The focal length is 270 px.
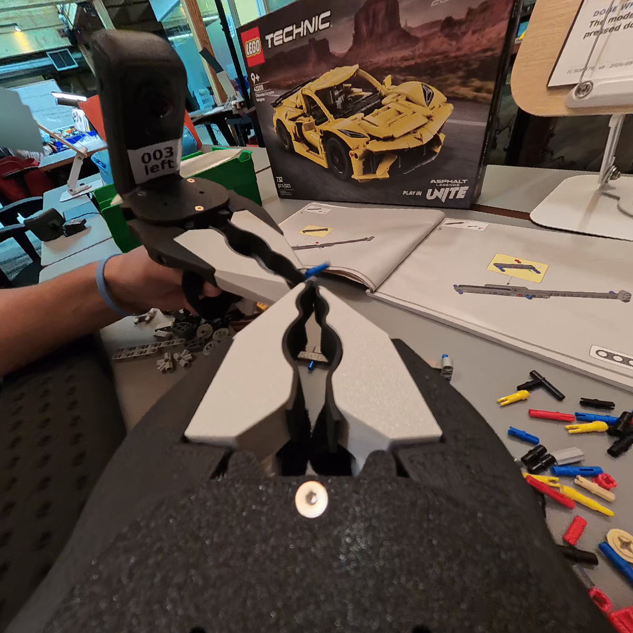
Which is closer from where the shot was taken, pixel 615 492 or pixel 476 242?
pixel 615 492

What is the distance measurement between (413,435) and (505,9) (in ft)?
1.382

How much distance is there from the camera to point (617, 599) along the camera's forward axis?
0.397 feet

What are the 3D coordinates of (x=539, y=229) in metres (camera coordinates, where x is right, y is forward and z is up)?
(0.268, 0.319, 0.104)

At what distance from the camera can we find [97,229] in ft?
2.274

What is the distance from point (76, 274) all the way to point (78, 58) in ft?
24.874

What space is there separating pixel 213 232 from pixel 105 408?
196mm

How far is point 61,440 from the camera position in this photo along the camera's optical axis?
0.720 feet

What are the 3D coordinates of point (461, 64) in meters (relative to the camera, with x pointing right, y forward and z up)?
(0.166, 0.304, 0.288)

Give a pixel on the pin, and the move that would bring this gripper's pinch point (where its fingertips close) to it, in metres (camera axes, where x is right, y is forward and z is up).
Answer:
(316, 269), offset (0.001, 0.029, 0.017)

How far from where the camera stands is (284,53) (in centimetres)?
40.0

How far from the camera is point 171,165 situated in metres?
0.205

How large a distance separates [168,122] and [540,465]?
0.315 meters

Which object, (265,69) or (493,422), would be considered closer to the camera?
(493,422)

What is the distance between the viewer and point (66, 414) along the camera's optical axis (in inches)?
9.39

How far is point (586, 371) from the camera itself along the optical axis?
19.2cm

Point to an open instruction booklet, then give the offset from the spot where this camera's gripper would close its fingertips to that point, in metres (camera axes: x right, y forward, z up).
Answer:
(479, 274), offset (0.176, 0.133, 0.030)

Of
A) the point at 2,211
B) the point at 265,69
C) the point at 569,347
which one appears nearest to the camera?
the point at 569,347

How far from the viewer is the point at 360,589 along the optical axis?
0.130 ft
